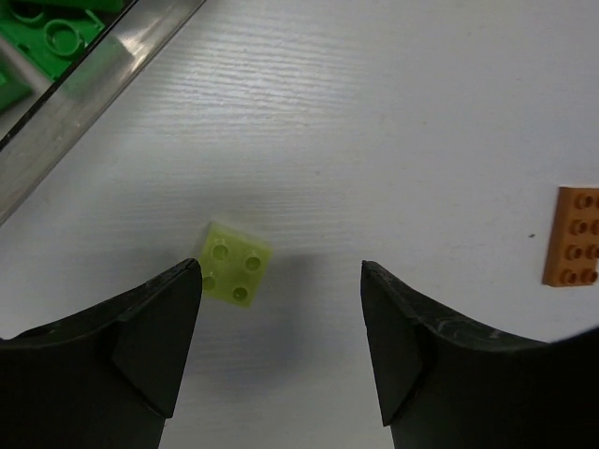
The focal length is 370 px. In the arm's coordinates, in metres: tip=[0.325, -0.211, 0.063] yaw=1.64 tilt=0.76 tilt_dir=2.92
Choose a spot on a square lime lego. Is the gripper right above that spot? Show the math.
Square lime lego: pixel (234, 257)
Spot straight below the gripper: (266, 253)
Offset right in the picture: about -0.015 m
Offset up in the picture: about -0.001 m
Picture right, in the arm's axes = (cos(yaw), sin(yaw)) = (cos(1.64), sin(1.64)) = (-0.069, 0.998)
Picture up, in the arm's axes = (-sin(yaw), cos(yaw)) = (-0.998, -0.069)
Move = offset right * picture right + offset up * picture up = -0.015 * (-0.069, 0.998) + (-0.001) * (-0.998, -0.069) = (0.002, -0.015) m
Target = tip + move = (0.325, -0.211) + (0.002, -0.015) = (0.327, -0.226) m
Length of the move = sqrt(0.002^2 + (-0.015)^2) = 0.015 m
Lined up (within 0.02 m)? 0.015 < 0.02, so yes
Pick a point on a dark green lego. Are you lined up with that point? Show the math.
Dark green lego: pixel (51, 36)
Spot straight below the gripper: (266, 253)
Offset right in the picture: about -0.086 m
Offset up in the picture: about 0.093 m
Picture right, in the arm's axes = (cos(yaw), sin(yaw)) = (cos(1.64), sin(1.64)) = (-0.069, 0.998)
Picture up, in the arm's axes = (-sin(yaw), cos(yaw)) = (-0.998, -0.069)
Move = offset right * picture right + offset up * picture up = -0.086 * (-0.069, 0.998) + 0.093 * (-0.998, -0.069) = (-0.087, -0.092) m
Target = tip + move = (0.325, -0.211) + (-0.087, -0.092) = (0.238, -0.303) m
Length of the move = sqrt((-0.087)^2 + (-0.092)^2) = 0.127 m
Lined up (within 0.02 m)? 0.127 >= 0.02, so no
